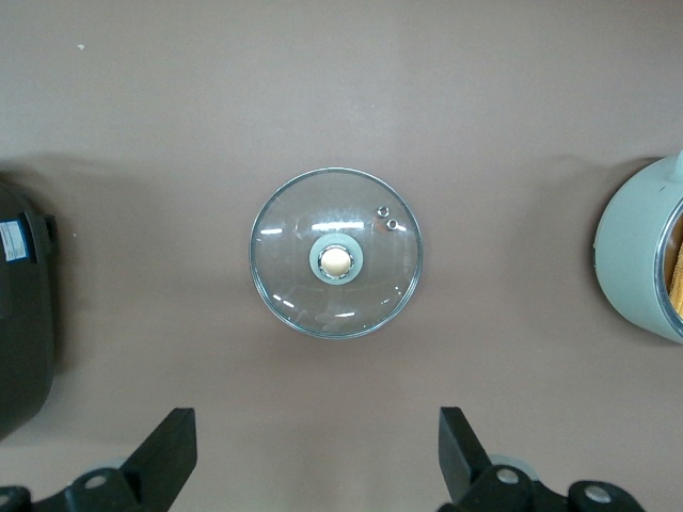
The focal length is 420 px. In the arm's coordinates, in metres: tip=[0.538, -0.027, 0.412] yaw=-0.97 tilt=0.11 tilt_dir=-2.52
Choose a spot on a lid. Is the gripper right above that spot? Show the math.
Lid: at (335, 250)
Spot straight below the gripper: (335, 253)
Offset right in the picture ~ 0.000 m
Offset up in the picture ~ 0.004 m
Picture right, in the arm's axes = (cos(yaw), sin(yaw)) = (cos(-0.97), sin(-0.97)) = (0.565, -0.825)
Picture up, in the arm's axes = (-sin(yaw), cos(yaw)) = (0.825, 0.565)
Move = offset right * picture right + offset up * picture up = 0.000 * (0.565, -0.825) + 0.004 * (0.825, 0.565) = (0.003, 0.002) m
Goal = tip + move = (0.538, -0.027) + (0.003, 0.002) = (0.541, -0.025) m
Distance to move = sqrt(0.003**2 + 0.002**2) = 0.004 m
Lined up (within 0.02 m)? 0.004 < 0.02, so yes
